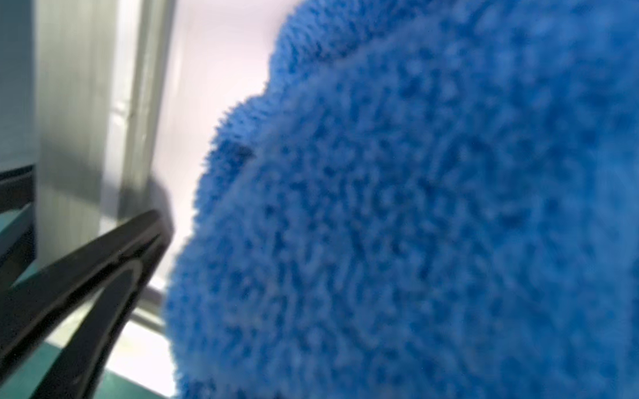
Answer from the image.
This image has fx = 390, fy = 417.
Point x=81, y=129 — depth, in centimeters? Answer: It's 11.2 centimeters away.
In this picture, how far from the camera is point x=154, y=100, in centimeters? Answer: Roughly 10.5 centimeters from the viewpoint.
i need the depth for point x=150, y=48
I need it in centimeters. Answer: Its depth is about 9.6 centimeters.
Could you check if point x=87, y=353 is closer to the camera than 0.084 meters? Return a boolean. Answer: False
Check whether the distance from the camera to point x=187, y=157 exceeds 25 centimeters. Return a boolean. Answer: False
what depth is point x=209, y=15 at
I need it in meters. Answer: Estimated at 0.092 meters.
